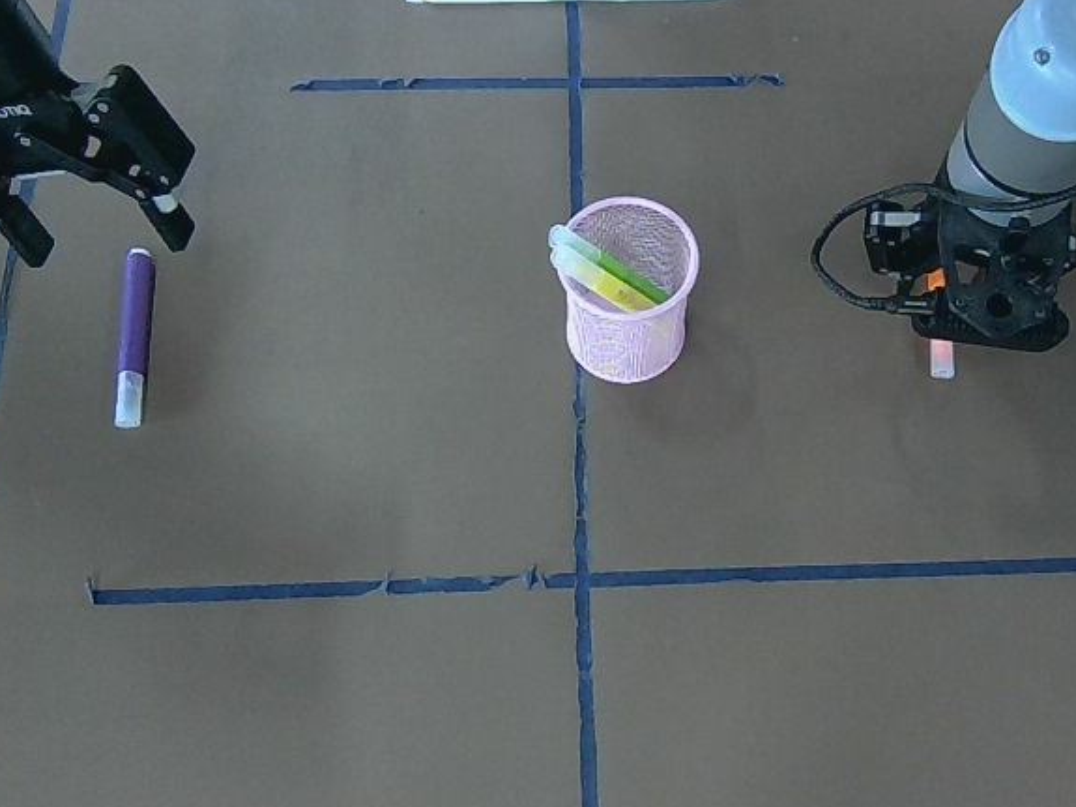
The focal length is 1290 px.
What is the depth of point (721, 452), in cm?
87.7
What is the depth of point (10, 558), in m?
0.823
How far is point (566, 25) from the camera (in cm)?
101.6
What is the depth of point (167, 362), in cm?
88.4
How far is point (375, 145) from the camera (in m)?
0.965
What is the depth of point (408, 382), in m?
0.887
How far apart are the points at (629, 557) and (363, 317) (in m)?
0.258
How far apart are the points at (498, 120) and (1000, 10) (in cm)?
41.7
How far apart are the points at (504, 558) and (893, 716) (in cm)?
26.7
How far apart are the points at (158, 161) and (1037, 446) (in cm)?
58.2
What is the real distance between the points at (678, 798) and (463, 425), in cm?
28.5
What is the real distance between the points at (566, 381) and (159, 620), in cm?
30.3
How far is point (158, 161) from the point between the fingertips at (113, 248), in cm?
9.4
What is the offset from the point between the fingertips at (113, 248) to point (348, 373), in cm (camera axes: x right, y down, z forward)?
9.0, 6.3, 16.6
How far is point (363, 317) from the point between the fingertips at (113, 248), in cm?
21.2
